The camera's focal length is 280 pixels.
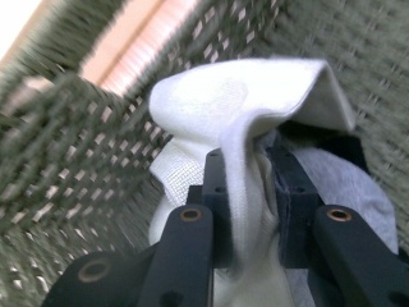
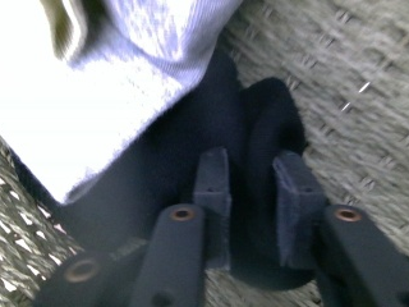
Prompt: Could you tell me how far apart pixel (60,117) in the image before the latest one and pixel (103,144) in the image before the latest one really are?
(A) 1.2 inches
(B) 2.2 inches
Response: A

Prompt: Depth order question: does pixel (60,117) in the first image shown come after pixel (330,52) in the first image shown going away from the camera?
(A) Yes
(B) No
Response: B

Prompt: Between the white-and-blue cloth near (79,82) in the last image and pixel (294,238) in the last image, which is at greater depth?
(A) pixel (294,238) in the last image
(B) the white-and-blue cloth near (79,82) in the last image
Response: B

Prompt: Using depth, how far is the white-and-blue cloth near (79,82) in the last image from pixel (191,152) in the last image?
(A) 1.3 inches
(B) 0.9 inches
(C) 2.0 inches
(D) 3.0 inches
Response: C

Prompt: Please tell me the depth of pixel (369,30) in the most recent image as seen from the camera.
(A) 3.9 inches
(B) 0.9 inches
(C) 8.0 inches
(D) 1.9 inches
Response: A

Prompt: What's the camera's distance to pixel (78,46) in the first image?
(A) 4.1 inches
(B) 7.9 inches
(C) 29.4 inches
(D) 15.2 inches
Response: A

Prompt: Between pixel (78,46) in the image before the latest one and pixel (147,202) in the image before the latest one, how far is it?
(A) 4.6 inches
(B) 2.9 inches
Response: A

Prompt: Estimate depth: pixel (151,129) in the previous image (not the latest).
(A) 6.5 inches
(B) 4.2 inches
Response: A

